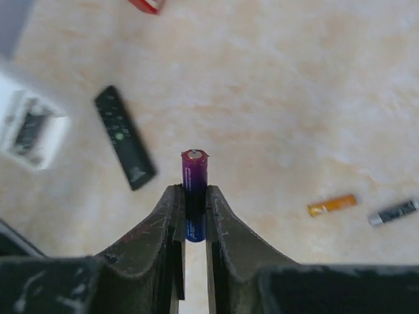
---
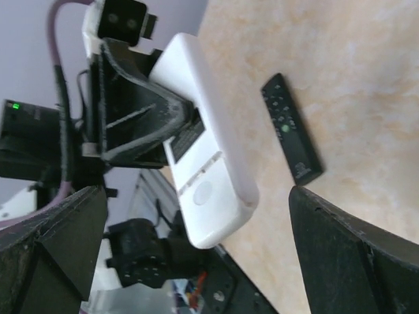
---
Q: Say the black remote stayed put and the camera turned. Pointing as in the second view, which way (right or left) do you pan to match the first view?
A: right
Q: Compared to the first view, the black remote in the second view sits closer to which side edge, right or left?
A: right
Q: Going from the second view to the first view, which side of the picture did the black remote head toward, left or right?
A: left
